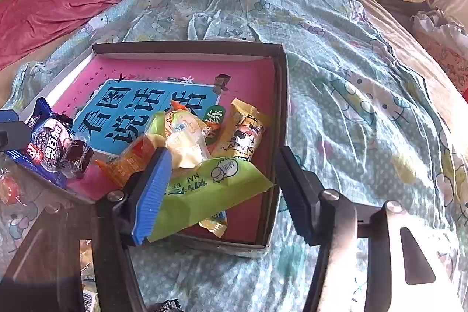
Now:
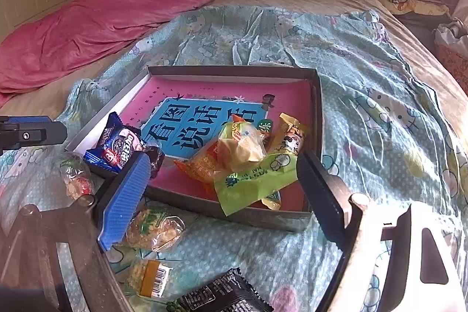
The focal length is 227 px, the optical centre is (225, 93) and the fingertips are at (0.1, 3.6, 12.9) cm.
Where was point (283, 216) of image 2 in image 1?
[228, 248]
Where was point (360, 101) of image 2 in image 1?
[336, 86]
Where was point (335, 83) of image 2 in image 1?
[306, 62]
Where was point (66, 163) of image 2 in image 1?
out of view
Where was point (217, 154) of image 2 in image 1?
[144, 155]
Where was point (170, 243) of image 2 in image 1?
[92, 265]
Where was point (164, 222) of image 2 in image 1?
[82, 240]
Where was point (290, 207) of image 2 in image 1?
[238, 236]
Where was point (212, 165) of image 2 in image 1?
[139, 169]
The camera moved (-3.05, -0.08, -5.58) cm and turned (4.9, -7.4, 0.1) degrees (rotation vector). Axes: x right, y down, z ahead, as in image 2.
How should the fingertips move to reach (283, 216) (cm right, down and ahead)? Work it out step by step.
Match in image 1: (228, 248)
Lens distortion: significant, but it mostly cancels in the depth
Without the rotation = (228, 248) rotated by (-4.9, 7.4, -0.1) degrees = (259, 280)
Shift in y = 280 - 216 = 64 px
Pixels from centre = 280 - 93 = 187 px
Depth = (focal length * move down - pixels from centre * move ahead) / shift = (227 * (-0.08) - 187 * (-5.58)) / 64 = (-18.16 - (-1043.46)) / 64 = 1025.3 / 64 = 16.0 cm
Right of the camera ~ 4.7 cm
Down from the camera ~ 10.1 cm
Offset = (right, down, depth) - fingertips = (4.7, 10.1, 16.0) - (0.1, 3.6, 12.9) = (4.6, 6.5, 3.1) cm
Between the fingers? no
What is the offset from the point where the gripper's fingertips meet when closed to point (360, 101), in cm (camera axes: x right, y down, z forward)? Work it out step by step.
Match in image 1: (336, 86)
Lens distortion: too large to triangulate
Estimated depth ~ 27.2 cm
Right of the camera ~ 18.7 cm
Down from the camera ~ 1.2 cm
Offset = (right, down, depth) - fingertips = (18.7, 1.2, 27.2) - (0.1, 3.6, 12.9) = (18.6, -2.4, 14.3) cm
Between the fingers? no
